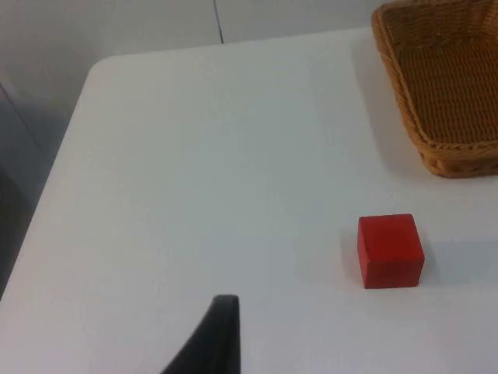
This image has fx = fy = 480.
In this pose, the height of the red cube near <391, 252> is 5.1 centimetres.
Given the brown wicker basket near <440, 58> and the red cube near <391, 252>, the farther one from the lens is the brown wicker basket.
